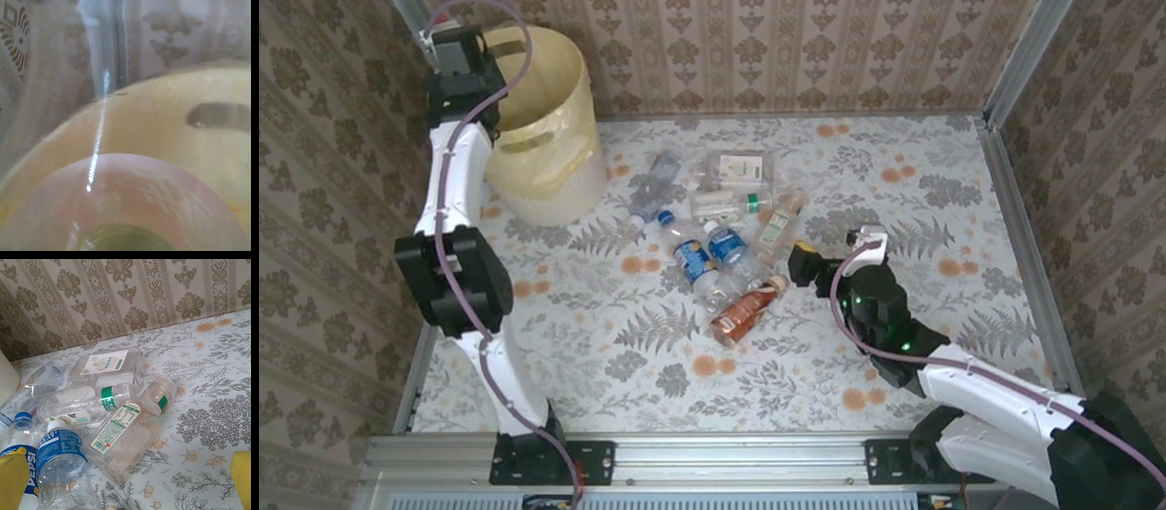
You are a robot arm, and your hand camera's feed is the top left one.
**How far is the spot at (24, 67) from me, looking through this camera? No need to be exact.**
22 cm.

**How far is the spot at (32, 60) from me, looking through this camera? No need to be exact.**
23 cm.

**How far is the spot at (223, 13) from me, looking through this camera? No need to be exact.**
23 cm.

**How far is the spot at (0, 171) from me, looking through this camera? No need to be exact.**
23 cm.

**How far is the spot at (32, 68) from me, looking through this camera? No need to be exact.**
23 cm.

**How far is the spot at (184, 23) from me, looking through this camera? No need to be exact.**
25 cm.

